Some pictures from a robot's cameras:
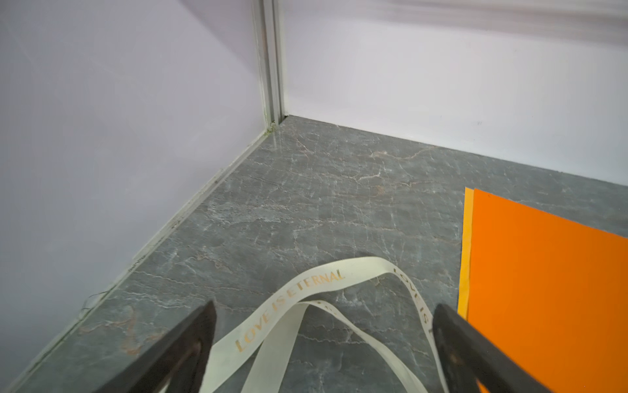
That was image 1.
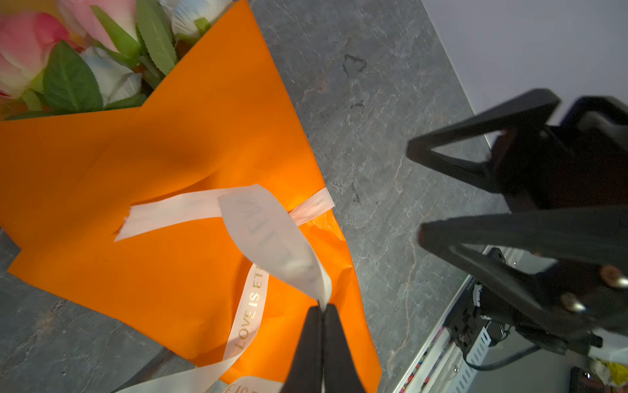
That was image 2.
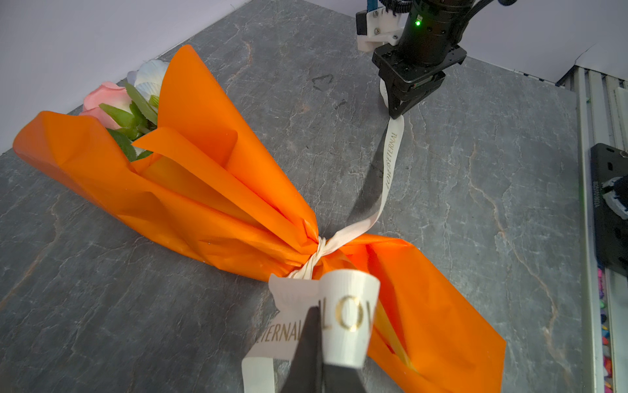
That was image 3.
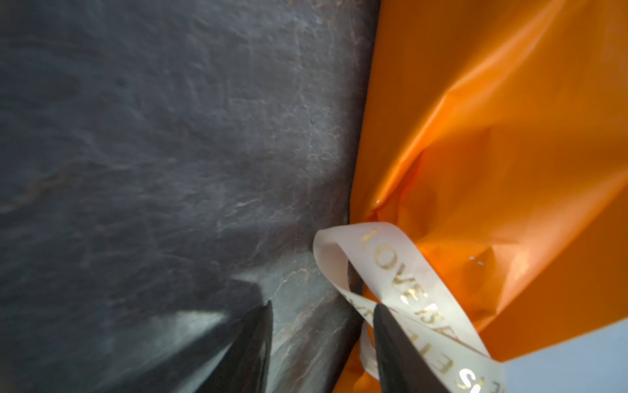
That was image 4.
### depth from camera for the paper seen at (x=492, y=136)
0.08 m

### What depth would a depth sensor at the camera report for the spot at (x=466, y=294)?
0.10 m

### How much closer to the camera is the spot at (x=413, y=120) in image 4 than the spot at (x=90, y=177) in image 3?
0.09 m

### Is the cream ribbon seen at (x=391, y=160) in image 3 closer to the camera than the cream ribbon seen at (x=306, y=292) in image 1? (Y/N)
N

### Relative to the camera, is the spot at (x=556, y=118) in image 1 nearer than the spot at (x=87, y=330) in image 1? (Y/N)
N

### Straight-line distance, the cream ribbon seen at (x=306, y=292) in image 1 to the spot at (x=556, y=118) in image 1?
0.46 m

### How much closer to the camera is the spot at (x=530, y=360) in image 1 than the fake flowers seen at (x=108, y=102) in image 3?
0.07 m

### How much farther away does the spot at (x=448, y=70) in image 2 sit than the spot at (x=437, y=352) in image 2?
0.09 m

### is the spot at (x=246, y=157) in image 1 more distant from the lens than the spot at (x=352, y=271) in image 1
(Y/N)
Y

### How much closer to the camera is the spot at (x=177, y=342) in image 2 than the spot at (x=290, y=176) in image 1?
0.13 m

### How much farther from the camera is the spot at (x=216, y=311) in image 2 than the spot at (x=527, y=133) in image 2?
0.09 m

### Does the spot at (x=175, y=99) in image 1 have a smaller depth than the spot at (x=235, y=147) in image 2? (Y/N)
N

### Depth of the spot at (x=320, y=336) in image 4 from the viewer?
0.14 m

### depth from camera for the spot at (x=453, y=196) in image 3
0.29 m

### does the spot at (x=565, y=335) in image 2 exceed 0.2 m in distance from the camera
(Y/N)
N

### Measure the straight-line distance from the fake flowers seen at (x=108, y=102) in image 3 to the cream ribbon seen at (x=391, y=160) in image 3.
0.35 m

